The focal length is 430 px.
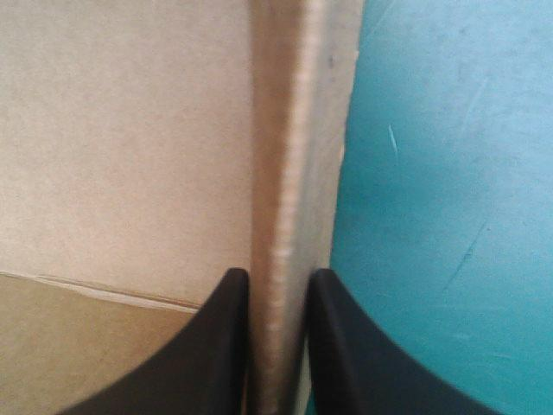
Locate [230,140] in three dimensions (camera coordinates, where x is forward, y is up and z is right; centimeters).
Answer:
(17.1, 1.9, -1.8)

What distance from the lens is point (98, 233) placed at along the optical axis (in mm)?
194

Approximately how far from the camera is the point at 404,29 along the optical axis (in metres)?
0.148

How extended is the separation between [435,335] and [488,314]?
0.89 inches

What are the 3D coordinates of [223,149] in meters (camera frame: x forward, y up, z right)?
(0.172, 0.015, -0.021)

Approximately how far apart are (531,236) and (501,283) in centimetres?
2.1

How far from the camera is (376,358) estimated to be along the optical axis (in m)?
0.077

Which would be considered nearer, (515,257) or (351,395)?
(351,395)

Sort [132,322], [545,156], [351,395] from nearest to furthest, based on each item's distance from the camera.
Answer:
[351,395]
[545,156]
[132,322]

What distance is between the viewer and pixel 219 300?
3.84 inches

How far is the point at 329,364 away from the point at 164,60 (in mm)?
128

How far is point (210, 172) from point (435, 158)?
0.088 metres

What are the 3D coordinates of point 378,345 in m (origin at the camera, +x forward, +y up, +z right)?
(0.081, -0.030, 0.020)

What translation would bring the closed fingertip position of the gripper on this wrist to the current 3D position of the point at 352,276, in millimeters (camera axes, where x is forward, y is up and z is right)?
(55, -5, 30)

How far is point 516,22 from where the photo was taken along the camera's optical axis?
0.141 m

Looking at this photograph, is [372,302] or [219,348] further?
[372,302]

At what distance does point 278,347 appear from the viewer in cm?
10.4

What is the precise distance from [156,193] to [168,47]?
2.37 inches

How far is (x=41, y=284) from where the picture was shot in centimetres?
20.7

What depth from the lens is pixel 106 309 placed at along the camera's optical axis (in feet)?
0.652

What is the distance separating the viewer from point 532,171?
152 millimetres

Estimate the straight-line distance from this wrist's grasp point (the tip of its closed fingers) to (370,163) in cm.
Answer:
6.8

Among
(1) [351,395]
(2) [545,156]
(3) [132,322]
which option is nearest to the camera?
(1) [351,395]

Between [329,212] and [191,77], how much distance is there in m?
0.075

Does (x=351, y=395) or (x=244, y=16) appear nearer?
(x=351, y=395)

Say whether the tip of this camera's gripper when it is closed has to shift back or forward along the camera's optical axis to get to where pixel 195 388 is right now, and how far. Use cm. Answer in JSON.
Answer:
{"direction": "back", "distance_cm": 5.7}

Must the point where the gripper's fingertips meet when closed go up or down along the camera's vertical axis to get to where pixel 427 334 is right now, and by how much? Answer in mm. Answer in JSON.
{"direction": "down", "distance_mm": 29}
